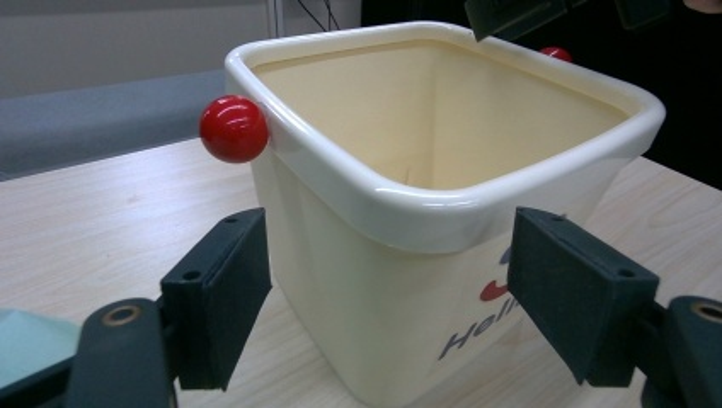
> Is it the bin at column 358, row 281 or the point at column 647, row 165 that's farther from the camera?
The point at column 647, row 165.
> Is it the point at column 704, row 361 or the point at column 164, row 63 that's farther from the camera?
The point at column 164, row 63.
> Is it the point at column 324, row 119 or the point at column 46, row 165 that's farther from the camera?
The point at column 46, row 165.
> Is it the point at column 126, row 28 or the point at column 532, row 85 that's farther from the camera?
The point at column 126, row 28.
> how far is it the bin at column 358, row 281 to the point at column 324, row 119
About 0.135 meters.
